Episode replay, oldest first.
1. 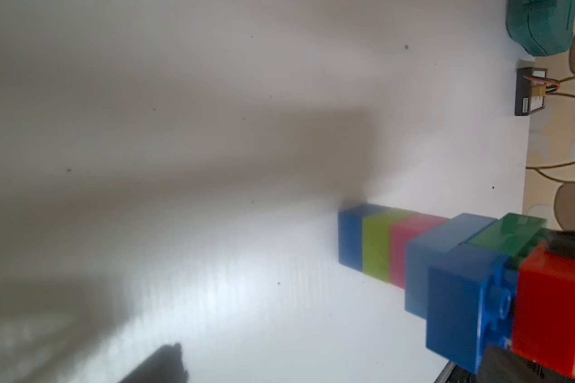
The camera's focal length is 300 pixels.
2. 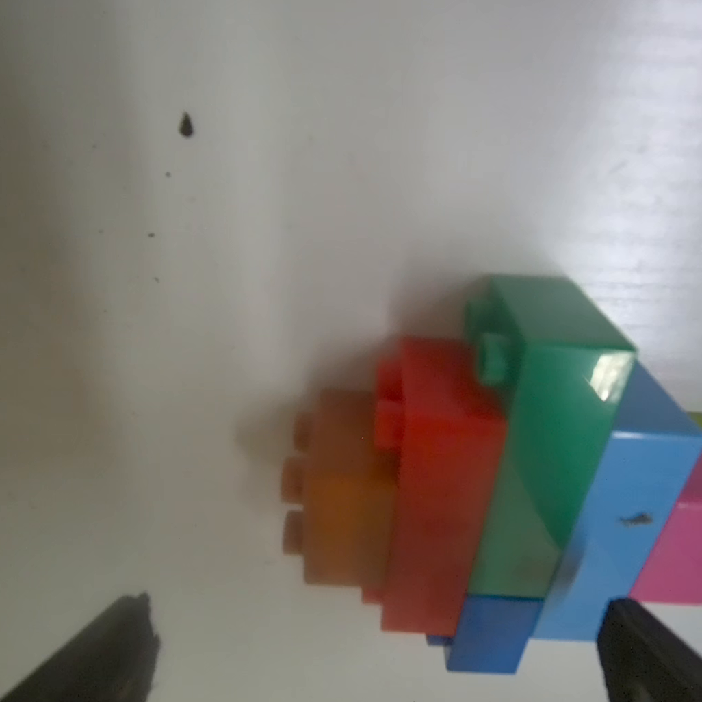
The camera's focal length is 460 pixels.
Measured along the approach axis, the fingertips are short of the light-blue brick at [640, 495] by 6 millimetres.
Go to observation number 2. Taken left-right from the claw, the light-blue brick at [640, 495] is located 51 millimetres to the right.
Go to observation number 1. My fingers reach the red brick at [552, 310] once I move 78 millimetres to the right, 4 millimetres up and 15 millimetres forward.
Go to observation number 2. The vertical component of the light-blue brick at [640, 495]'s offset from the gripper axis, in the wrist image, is 26 millimetres up.
